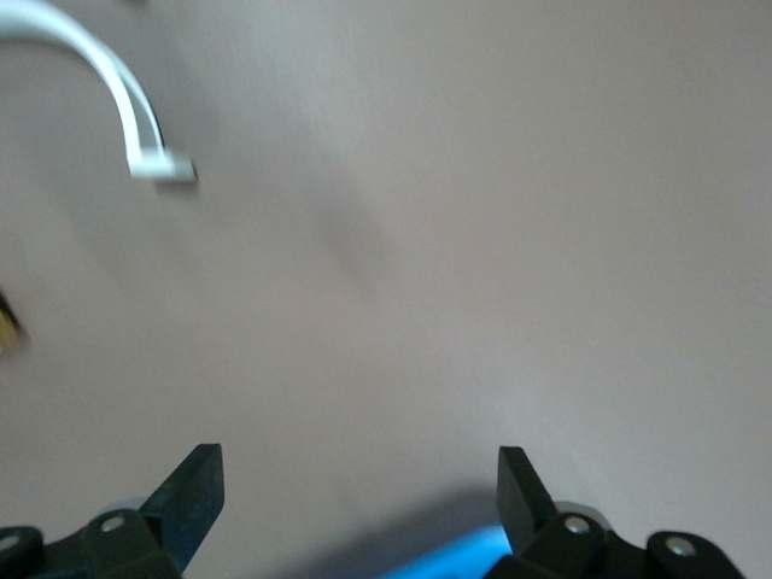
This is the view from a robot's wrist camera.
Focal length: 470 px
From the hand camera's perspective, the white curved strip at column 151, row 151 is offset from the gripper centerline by 13 centimeters up.
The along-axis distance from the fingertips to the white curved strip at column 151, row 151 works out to 10 centimeters.
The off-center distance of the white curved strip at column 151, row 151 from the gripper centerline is 12 centimeters to the left.
